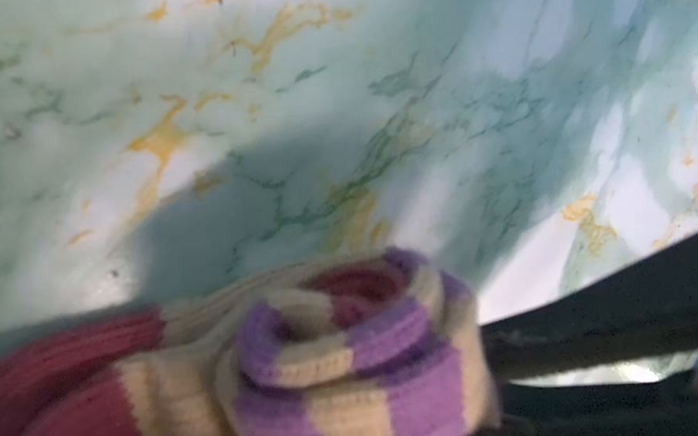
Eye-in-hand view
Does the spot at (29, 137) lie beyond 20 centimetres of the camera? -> no
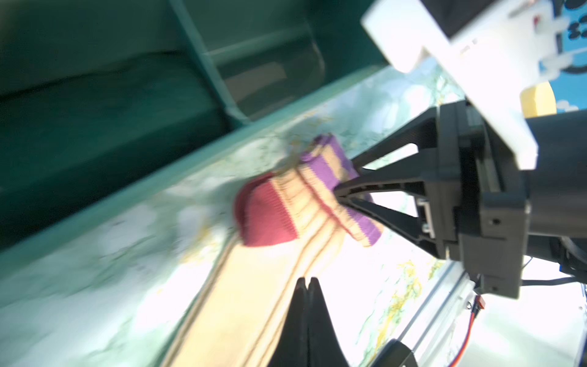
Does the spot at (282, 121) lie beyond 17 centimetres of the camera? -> no
